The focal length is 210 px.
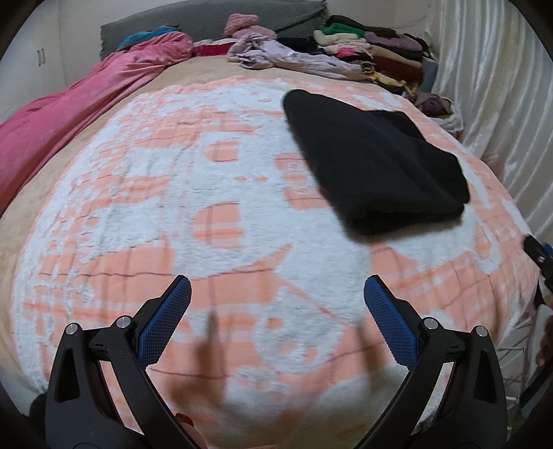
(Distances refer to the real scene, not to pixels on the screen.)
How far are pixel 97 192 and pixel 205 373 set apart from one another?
0.811 ft

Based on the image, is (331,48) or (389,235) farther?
(331,48)

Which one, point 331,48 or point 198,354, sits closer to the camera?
point 198,354

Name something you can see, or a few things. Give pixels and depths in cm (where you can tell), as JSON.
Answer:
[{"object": "folded black garment", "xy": [373, 162], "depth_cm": 18.4}, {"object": "pink quilt", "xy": [69, 114]}, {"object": "white curtain", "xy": [500, 86]}]

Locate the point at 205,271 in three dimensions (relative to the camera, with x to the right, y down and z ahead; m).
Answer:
(-0.054, 0.039, 0.154)

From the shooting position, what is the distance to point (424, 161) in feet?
0.647

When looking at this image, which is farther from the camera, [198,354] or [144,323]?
[198,354]

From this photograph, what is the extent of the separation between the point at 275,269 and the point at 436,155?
0.229 metres

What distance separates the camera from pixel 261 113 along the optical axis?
0.355 m

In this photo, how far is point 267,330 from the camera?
0.429 feet

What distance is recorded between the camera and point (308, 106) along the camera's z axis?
26.1cm

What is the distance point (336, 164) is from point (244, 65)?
0.820 m

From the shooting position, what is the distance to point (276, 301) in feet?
0.472

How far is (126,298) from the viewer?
130 mm

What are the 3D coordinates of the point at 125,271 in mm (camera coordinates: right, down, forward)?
(-129, 44, 144)

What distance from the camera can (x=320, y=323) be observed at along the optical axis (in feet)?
0.445

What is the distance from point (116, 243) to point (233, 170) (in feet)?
0.499

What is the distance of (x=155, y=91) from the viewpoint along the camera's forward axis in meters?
0.514
